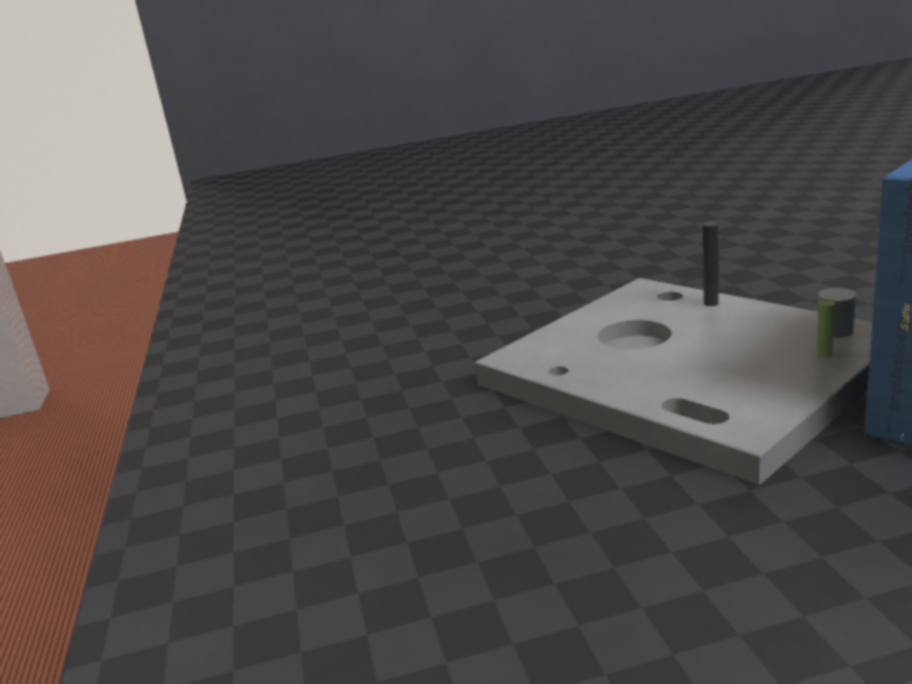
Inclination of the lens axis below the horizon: 23 deg
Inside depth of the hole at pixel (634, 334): 0.007 meters
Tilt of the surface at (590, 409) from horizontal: 89 deg
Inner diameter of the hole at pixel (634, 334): 0.031 meters
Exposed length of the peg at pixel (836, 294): 0.016 meters
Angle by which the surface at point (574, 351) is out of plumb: 90 deg
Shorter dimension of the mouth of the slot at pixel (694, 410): 0.011 meters
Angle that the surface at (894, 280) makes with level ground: 90 deg
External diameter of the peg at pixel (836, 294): 0.013 meters
